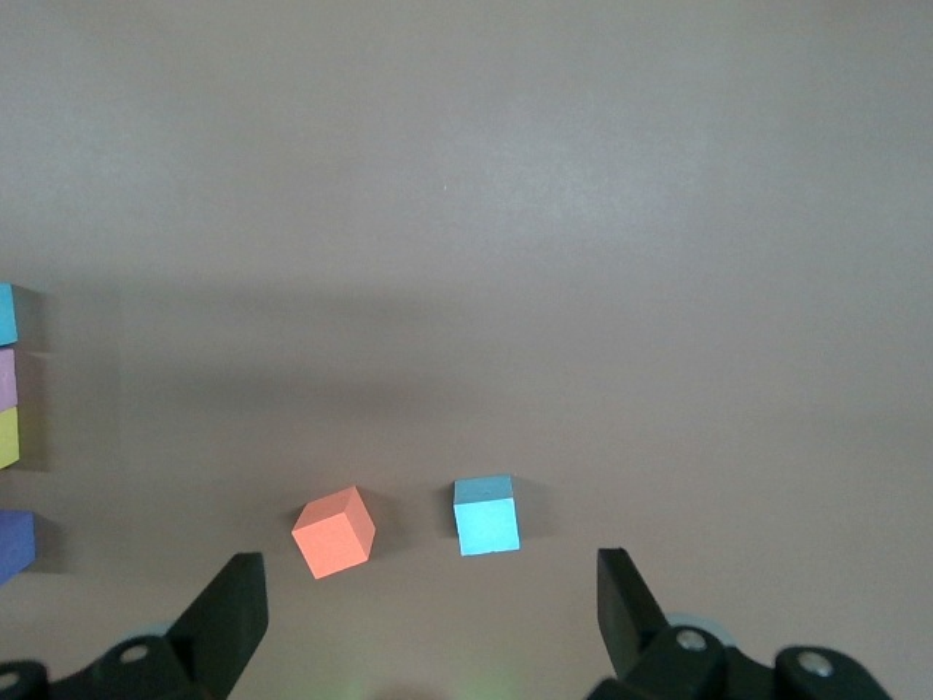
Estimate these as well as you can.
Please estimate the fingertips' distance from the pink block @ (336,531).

Approx. 44.1 cm

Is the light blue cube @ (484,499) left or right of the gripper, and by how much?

3.0 cm to the right

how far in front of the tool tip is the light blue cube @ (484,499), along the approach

Approx. 40.1 cm

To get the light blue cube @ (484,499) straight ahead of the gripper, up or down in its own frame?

Down

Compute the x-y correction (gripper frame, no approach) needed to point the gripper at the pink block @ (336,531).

12.1 cm to the left, 16.8 cm down

